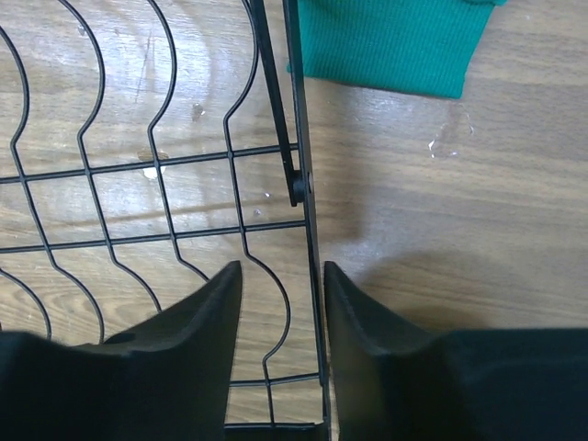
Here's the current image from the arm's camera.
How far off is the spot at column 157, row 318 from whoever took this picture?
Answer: That's 9.0 cm.
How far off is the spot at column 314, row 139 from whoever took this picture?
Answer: That's 18.0 cm.
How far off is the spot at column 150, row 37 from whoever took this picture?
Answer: That's 17.3 cm.
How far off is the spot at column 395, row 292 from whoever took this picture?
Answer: That's 20.3 cm.
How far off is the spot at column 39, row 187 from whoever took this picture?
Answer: That's 20.3 cm.
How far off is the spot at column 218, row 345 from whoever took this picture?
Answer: That's 9.9 cm.
